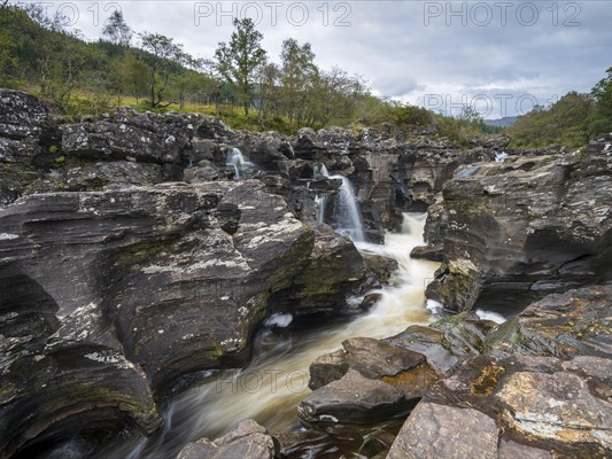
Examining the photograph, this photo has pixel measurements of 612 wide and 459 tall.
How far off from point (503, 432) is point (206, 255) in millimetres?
7103

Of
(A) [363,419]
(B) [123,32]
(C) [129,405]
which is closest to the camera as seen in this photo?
(A) [363,419]

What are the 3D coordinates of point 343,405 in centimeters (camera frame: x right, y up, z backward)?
(68, -317, -594)

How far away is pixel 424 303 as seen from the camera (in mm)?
13456

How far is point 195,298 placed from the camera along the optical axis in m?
8.35

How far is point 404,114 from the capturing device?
5313 cm

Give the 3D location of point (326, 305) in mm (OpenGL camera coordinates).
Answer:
(772, -2869, -12407)

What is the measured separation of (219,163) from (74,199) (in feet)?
44.2

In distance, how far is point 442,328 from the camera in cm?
884

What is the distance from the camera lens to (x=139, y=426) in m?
7.27

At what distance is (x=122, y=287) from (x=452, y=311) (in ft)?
35.5

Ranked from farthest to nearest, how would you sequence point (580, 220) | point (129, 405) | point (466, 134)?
1. point (466, 134)
2. point (580, 220)
3. point (129, 405)

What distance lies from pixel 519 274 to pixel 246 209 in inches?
338

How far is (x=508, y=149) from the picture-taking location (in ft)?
165

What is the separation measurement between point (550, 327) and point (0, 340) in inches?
395

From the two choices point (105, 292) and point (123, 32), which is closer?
point (105, 292)

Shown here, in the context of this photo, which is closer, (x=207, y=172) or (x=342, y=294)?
(x=342, y=294)

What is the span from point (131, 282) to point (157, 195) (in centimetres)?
214

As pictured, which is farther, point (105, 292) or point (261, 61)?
point (261, 61)

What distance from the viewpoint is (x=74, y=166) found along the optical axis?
46.3 feet

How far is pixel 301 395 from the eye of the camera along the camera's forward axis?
8197 millimetres

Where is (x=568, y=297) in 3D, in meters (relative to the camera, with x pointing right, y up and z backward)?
(5.94, -1.54, -7.44)

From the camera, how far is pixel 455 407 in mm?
3938
